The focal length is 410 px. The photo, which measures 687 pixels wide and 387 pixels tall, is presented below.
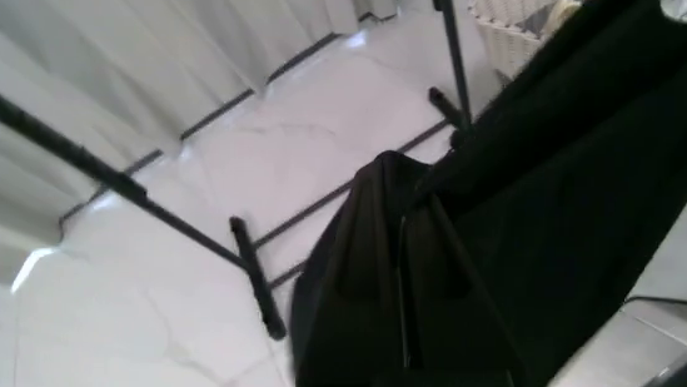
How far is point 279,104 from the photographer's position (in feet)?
4.834

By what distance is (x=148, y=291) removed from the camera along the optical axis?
126.5cm

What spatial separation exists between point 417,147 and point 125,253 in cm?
101.9

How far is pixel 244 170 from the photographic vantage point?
1.373 metres

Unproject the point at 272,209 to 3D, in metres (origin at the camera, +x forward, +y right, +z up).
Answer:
(1.258, -0.217, -0.050)

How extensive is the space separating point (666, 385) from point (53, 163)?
1717 millimetres

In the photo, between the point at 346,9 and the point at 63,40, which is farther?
the point at 346,9

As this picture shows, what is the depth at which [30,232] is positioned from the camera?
143.8cm

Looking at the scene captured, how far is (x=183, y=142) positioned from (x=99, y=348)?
0.731m

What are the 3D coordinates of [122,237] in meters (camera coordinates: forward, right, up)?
(1.413, -0.760, -0.150)

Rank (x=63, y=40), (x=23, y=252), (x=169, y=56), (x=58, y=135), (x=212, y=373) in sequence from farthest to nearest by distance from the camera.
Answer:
(x=23, y=252), (x=169, y=56), (x=63, y=40), (x=212, y=373), (x=58, y=135)

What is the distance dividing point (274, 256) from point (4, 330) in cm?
99.9

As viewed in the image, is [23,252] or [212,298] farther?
[23,252]

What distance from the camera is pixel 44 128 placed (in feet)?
2.043

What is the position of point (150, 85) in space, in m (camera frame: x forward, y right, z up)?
(1.385, -0.655, 0.367)

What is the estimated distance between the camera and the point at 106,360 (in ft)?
3.914

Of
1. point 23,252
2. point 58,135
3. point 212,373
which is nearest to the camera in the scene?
point 58,135

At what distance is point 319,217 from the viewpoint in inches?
46.50

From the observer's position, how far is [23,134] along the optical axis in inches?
23.35

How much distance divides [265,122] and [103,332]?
83.7cm

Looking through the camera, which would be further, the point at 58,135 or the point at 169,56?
the point at 169,56

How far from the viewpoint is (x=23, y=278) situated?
4.841 feet

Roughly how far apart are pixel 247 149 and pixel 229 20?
0.430m
